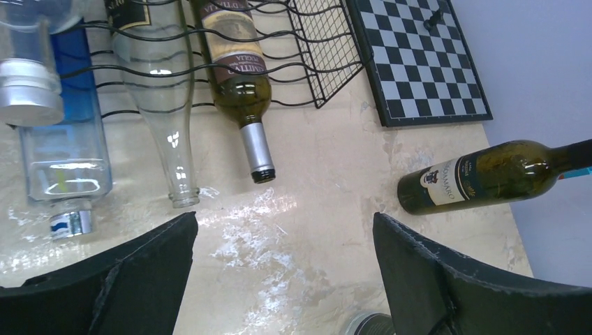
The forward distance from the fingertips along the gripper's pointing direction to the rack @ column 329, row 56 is 414 millimeters.
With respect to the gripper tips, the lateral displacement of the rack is 60 millimeters right.
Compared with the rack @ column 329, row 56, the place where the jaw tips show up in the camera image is lower.
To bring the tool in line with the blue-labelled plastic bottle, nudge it left.
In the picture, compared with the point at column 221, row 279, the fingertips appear higher.
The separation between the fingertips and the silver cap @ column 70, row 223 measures 221 millimeters.
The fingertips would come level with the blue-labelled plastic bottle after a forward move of 109 millimeters.
